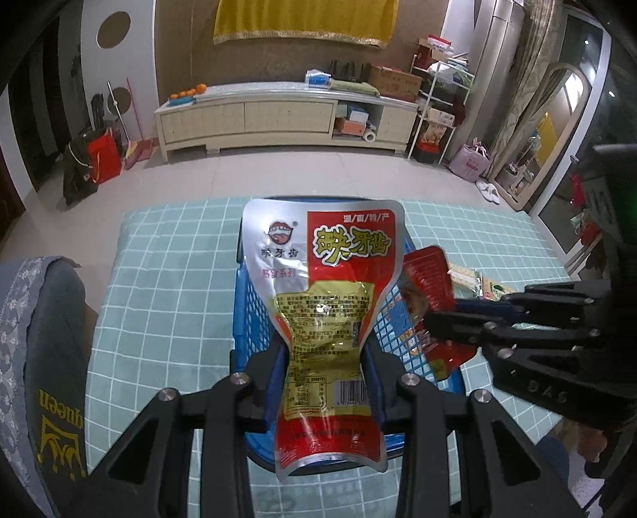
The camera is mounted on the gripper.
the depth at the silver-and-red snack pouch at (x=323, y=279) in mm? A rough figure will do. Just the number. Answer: 118
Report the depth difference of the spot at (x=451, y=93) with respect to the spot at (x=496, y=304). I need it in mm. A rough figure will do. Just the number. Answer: 1111
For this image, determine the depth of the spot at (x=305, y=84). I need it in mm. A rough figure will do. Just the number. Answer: 1316
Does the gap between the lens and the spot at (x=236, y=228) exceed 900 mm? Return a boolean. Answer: False
